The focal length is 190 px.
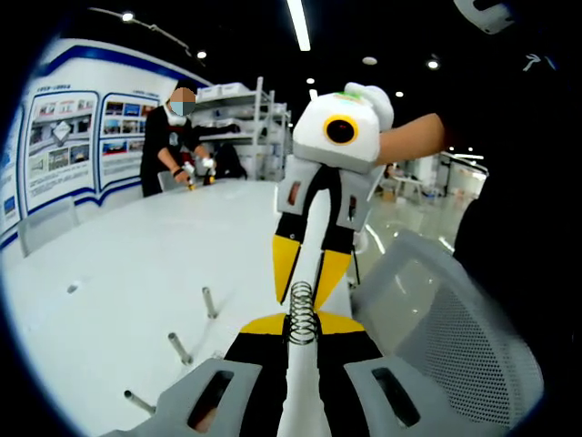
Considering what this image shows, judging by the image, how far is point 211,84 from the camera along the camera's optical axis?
271.9cm

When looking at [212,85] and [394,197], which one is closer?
[212,85]

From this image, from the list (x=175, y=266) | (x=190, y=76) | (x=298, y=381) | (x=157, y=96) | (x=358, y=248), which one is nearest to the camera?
(x=298, y=381)

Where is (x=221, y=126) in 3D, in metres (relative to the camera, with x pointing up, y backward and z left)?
(1.250, -2.133, 0.965)

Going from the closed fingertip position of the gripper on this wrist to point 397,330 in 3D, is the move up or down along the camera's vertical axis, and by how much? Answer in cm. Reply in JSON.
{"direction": "down", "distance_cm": 9.5}

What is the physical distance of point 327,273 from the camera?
0.436 feet

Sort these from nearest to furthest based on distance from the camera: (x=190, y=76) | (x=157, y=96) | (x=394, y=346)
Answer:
(x=394, y=346), (x=157, y=96), (x=190, y=76)

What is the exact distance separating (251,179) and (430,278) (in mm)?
2317

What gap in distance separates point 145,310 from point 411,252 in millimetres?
456

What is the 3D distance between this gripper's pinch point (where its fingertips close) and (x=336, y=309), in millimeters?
224

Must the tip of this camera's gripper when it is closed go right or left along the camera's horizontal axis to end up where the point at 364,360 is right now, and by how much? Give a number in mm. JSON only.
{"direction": "right", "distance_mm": 23}

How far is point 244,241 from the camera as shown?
53.3 cm

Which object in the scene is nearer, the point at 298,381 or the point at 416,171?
the point at 298,381

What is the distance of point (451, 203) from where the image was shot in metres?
4.456

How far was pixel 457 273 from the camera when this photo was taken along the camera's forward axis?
0.169 metres

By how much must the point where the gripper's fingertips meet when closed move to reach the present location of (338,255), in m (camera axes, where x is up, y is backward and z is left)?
(0.035, -0.021, -0.028)

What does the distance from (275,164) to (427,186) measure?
466.0 cm

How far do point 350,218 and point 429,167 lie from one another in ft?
20.704

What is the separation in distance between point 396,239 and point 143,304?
468 millimetres

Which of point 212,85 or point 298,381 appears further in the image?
point 212,85

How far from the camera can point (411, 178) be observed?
4.356 meters

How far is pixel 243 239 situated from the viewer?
0.542 m

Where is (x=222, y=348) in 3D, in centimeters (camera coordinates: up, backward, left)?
(-17.4, -21.3, 10.2)

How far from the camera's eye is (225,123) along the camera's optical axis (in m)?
2.139

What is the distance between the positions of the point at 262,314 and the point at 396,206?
173.38 inches

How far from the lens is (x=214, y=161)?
55.30 inches

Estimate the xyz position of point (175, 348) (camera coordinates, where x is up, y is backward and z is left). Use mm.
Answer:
(-147, -158, 142)
